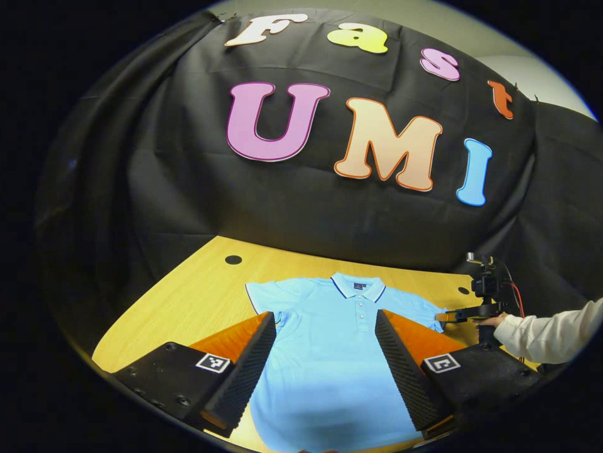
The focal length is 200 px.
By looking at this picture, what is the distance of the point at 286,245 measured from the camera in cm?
68.8

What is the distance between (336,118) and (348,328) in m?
0.64

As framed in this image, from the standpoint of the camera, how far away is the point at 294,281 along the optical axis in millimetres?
535

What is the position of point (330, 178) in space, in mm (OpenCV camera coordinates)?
(84, -164, 591)

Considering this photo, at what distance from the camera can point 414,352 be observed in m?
0.07

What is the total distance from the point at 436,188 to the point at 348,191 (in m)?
0.30

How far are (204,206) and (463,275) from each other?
1069 mm

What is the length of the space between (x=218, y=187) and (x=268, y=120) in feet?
0.97

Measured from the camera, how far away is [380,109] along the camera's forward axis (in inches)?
19.34

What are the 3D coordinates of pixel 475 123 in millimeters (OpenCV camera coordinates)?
(629, -460, 437)

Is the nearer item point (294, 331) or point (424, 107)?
point (294, 331)

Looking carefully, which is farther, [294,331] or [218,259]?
[218,259]

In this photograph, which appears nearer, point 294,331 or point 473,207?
point 294,331

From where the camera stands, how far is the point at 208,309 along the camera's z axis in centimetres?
37.1

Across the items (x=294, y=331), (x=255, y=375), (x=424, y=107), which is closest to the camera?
(x=255, y=375)

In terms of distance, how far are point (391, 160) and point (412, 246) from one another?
344 mm

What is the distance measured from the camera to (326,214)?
2.078 feet

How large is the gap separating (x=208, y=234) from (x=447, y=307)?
85.1 cm

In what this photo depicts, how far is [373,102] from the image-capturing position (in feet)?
1.59

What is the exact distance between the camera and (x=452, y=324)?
0.35 meters

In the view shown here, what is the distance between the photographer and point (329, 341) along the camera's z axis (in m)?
0.34

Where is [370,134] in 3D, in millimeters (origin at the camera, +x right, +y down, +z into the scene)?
(199, -319, 523)

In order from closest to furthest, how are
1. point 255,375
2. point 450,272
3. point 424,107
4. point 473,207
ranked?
point 255,375, point 424,107, point 473,207, point 450,272
